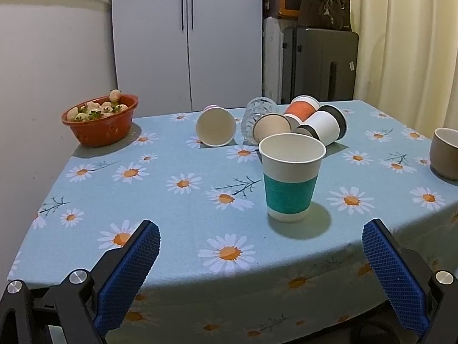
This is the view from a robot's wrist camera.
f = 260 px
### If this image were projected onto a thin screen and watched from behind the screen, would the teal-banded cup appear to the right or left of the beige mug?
right

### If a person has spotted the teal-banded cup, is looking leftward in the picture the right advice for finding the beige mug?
no

